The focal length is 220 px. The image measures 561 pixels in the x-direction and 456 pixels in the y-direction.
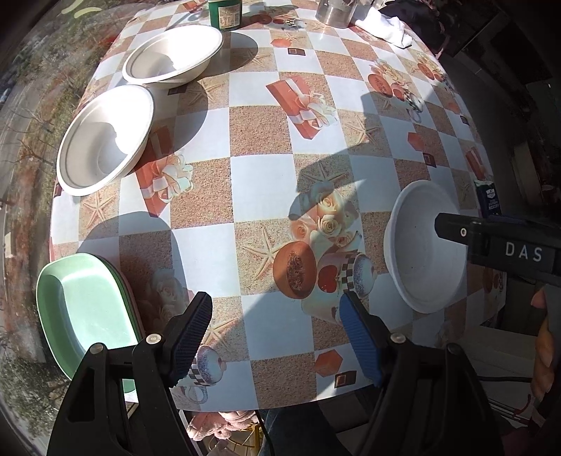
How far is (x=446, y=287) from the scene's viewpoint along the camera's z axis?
0.663 feet

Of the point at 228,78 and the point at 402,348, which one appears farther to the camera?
the point at 228,78

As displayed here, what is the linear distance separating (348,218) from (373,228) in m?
0.036

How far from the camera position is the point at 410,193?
0.660 ft

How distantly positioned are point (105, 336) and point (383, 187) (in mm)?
399

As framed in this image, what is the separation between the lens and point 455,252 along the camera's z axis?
0.684 feet

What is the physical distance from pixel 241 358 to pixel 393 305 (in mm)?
192

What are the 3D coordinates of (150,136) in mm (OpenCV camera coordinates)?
(-159, -129, 219)

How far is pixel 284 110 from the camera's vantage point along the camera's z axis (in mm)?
243

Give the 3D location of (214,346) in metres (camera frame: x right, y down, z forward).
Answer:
(-0.066, 0.116, 0.204)

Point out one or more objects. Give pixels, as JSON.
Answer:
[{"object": "plate", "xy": [83, 309]}]

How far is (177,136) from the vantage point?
22.3 centimetres

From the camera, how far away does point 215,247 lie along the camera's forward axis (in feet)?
0.711

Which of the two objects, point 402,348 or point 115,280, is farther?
point 115,280

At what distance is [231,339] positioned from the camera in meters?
0.208

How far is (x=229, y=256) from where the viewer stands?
0.713ft

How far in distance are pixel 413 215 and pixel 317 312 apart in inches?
6.58

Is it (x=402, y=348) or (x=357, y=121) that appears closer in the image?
(x=402, y=348)
